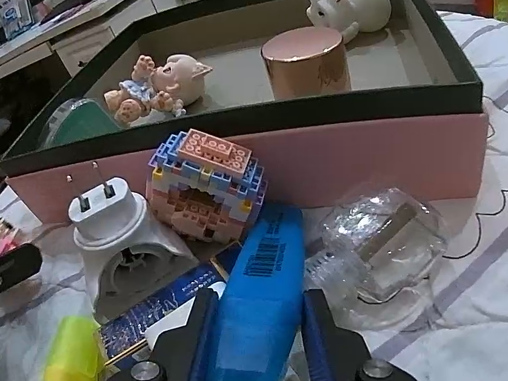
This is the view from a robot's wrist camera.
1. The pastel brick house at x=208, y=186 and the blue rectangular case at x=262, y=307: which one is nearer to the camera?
The blue rectangular case.
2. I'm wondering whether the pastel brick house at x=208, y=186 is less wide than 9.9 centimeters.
Yes.
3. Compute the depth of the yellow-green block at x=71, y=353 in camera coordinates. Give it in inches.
Around 5.3 inches.
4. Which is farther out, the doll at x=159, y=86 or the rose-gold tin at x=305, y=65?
The doll.
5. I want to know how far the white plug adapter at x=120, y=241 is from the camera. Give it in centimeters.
Around 14.5 centimeters.
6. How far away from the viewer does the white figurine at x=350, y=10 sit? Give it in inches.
Around 10.4 inches.
